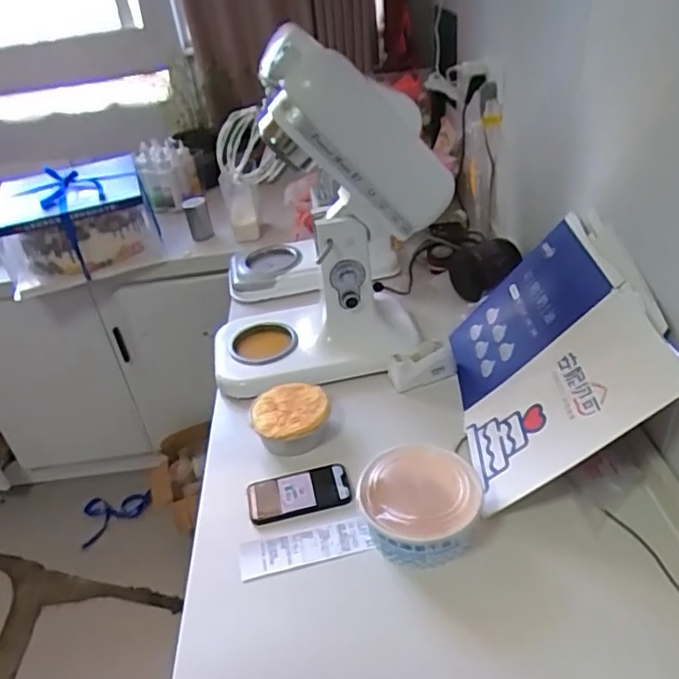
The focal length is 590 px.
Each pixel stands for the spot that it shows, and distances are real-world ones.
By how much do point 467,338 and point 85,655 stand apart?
132.0 centimetres

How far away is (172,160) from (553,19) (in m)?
1.077

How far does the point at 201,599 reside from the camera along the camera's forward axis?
0.774 metres

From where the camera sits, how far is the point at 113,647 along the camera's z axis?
1.563 metres

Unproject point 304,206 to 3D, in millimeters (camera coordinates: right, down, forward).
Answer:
(-91, -346, 1533)

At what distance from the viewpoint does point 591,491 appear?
79.8cm

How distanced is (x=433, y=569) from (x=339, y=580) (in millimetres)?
121

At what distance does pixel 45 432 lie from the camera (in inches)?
73.06

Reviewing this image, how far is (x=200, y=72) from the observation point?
1.725 meters

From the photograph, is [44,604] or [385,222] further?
[44,604]

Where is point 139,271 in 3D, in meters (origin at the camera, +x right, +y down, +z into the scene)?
(-0.519, -0.178, 1.532)

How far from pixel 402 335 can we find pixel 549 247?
29.3cm

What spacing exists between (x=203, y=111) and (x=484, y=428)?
60.34 inches

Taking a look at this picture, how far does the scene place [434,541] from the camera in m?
0.719

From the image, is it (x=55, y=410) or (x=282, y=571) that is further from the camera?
(x=55, y=410)

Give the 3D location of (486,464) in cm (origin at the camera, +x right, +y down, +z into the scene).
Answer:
(21.4, 18.2, 86.0)

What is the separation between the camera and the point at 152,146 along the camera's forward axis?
5.781ft

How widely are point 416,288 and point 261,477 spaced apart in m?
0.602

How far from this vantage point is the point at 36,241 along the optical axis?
4.771 ft

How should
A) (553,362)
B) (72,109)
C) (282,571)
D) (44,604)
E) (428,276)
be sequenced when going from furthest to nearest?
(72,109) → (44,604) → (428,276) → (553,362) → (282,571)

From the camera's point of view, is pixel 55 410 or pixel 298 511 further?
pixel 55 410

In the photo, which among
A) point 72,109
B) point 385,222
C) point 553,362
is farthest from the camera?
point 72,109

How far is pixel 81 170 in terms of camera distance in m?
1.575
